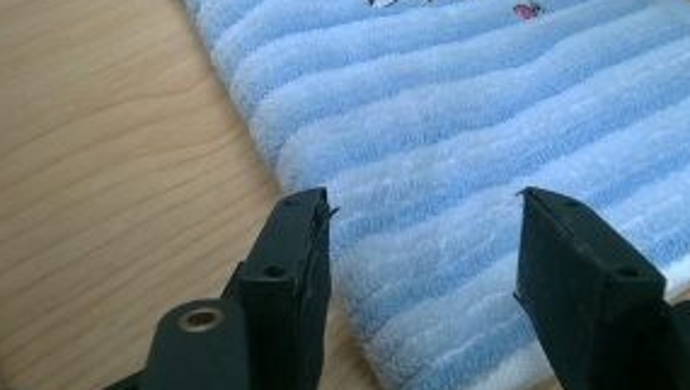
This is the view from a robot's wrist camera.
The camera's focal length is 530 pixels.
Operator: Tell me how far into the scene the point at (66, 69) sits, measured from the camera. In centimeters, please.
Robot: Its depth is about 18.9 cm.
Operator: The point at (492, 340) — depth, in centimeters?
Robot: Around 11.4 cm.
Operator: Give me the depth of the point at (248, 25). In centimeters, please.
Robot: Roughly 16.7 cm from the viewpoint.
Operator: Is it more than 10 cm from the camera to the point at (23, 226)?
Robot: yes
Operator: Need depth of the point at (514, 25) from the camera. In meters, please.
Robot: Around 0.173 m.
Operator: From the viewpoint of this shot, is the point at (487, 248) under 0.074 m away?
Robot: no
